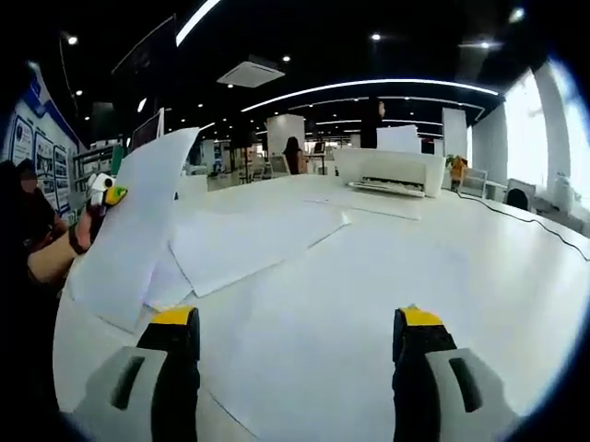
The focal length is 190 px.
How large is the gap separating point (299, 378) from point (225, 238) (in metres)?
0.239

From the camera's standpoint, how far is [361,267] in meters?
0.200

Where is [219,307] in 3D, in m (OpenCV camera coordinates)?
(-0.066, 0.072, 0.148)

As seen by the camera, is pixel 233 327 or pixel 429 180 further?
pixel 429 180

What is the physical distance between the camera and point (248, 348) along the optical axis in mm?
109

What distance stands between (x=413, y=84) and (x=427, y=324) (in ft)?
16.872

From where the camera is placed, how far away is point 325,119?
16.932 ft

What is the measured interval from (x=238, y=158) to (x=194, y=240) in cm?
503.2

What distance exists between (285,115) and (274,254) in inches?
231.30

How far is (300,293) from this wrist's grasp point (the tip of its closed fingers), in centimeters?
4.0

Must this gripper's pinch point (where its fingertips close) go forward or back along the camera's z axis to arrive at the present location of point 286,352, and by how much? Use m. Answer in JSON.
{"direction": "back", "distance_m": 0.021}

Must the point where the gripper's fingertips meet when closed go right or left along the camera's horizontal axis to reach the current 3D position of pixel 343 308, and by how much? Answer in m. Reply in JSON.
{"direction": "right", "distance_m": 0.027}

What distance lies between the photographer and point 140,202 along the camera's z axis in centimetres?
20.3

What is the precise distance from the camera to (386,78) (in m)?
2.713

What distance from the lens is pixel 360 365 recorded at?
9.2cm

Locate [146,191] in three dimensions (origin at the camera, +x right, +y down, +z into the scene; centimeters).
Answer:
(-20.7, -4.4, 20.7)

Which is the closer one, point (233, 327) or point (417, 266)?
point (233, 327)

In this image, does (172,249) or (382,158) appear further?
(382,158)

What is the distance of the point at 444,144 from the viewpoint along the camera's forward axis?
368.2 centimetres

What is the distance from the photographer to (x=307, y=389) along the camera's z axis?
79 mm

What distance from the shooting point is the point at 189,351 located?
0.060 meters

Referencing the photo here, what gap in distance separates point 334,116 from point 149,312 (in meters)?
6.039

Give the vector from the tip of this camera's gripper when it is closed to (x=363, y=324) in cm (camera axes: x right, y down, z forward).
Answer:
(3.9, 2.0, -0.3)

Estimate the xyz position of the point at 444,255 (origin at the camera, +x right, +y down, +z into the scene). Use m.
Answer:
(0.198, 0.043, 0.201)

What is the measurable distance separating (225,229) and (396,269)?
276 mm

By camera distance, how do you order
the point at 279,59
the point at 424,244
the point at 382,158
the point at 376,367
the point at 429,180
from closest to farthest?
the point at 376,367, the point at 424,244, the point at 429,180, the point at 382,158, the point at 279,59

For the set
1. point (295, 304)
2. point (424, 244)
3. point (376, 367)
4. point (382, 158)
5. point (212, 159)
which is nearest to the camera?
point (376, 367)
